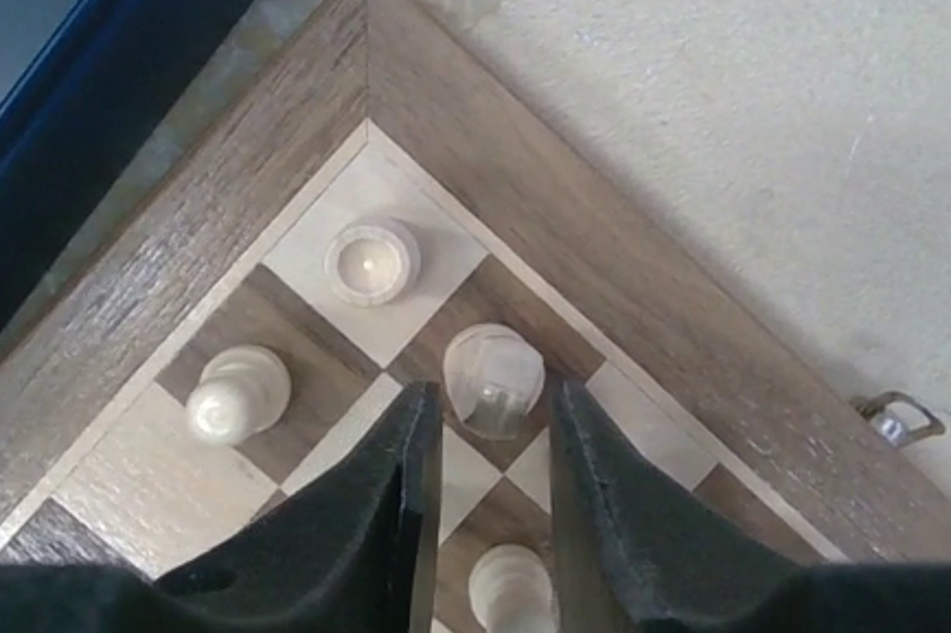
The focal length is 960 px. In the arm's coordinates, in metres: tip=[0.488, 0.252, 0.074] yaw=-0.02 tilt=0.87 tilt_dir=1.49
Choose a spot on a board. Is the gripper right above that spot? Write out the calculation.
Board: pixel (64, 472)
Spot straight below the gripper: (485, 379)
Gap right in the picture ≈ -0.079 m
Gap up in the picture ≈ -0.017 m
Picture right, in the arm's axes = (cos(yaw), sin(yaw)) = (cos(-0.02), sin(-0.02)) = (1.000, -0.020)
Picture up, in the arm's axes = (-sin(yaw), cos(yaw)) = (0.020, 1.000)
Move = gap right × picture right + gap up × picture up = -0.079 × (1.000, -0.020) + (-0.017) × (0.020, 1.000) = (-0.079, -0.015) m
New position = tip + move = (0.488, 0.252) + (-0.079, -0.015) = (0.409, 0.237) m
Distance to move = √((-0.079)² + (-0.015)²) = 0.080 m
Lined up (within 0.02 m)? 0.080 ≥ 0.02, so no
